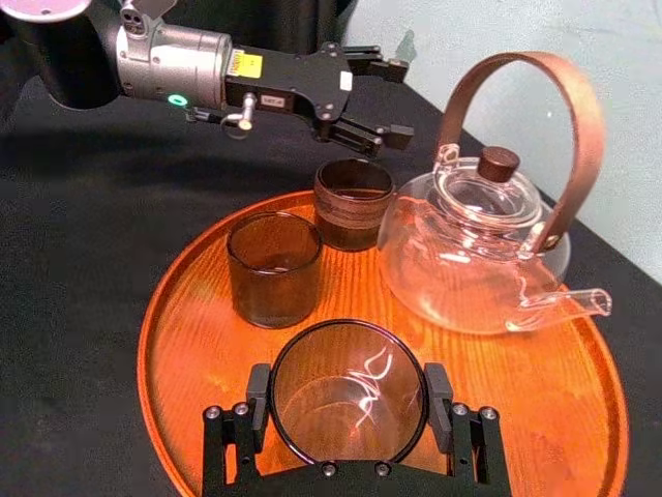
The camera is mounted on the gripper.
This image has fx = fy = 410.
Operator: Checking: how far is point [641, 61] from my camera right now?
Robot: 37.7 centimetres
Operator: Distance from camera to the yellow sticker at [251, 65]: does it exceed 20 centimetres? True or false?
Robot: true
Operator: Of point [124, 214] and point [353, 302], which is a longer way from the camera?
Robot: point [124, 214]
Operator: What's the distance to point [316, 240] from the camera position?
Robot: 30.2 centimetres
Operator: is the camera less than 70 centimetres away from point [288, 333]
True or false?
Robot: true
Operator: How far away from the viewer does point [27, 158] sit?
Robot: 45.3 centimetres
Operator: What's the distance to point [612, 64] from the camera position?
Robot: 40.1 centimetres
